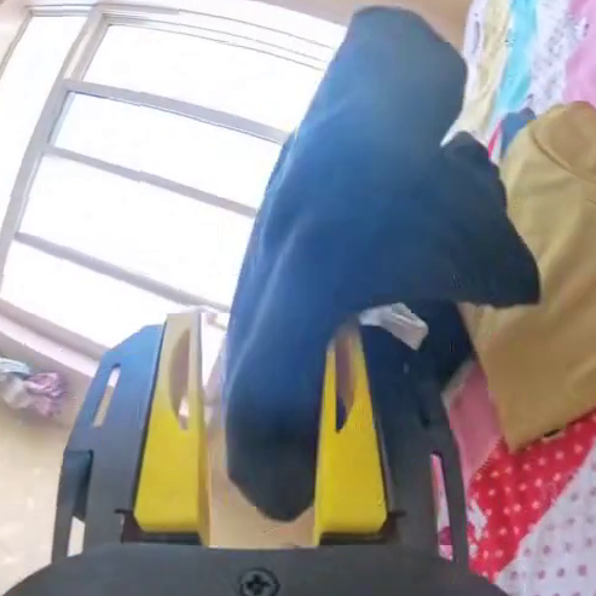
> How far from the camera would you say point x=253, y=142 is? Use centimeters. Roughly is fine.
Approximately 135 cm.
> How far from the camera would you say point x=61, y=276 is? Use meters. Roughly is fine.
About 1.35 m from the camera.
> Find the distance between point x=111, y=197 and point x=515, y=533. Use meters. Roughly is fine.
Around 1.65 m.
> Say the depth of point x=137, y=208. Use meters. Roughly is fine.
1.35 m from the camera.
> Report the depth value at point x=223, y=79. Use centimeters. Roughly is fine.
Close to 131 cm.
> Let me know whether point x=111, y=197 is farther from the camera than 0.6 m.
yes
